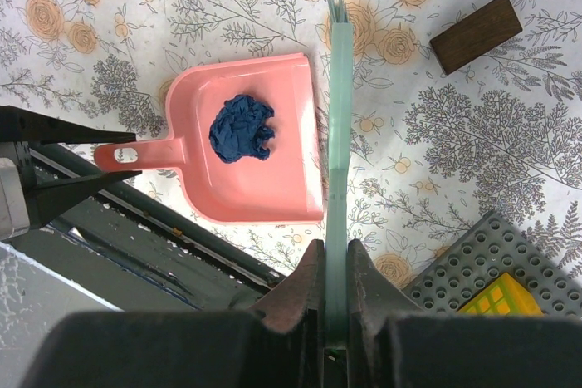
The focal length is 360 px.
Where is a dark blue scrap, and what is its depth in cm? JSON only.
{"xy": [238, 135], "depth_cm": 31.7}
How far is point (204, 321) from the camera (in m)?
0.034
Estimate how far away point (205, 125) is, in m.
0.338
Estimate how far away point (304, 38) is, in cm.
29.9
